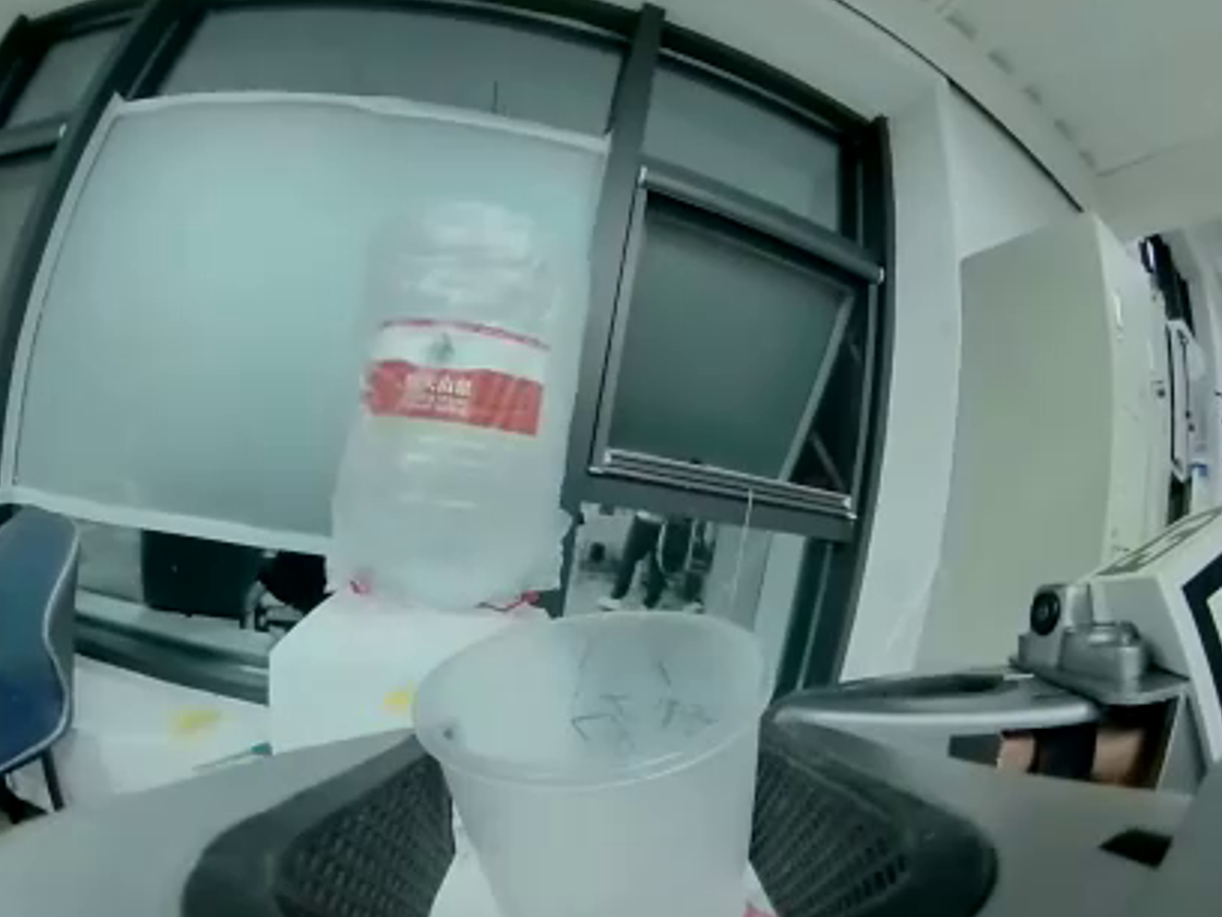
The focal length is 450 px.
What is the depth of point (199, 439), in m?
0.90
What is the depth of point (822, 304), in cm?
134.0
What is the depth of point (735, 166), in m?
1.27
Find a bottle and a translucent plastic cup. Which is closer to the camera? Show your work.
Bottle: pixel (450, 513), depth: about 43.2 cm
Translucent plastic cup: pixel (630, 855), depth: about 6.8 cm
Comparison: 6.8 < 43.2
Closer: translucent plastic cup
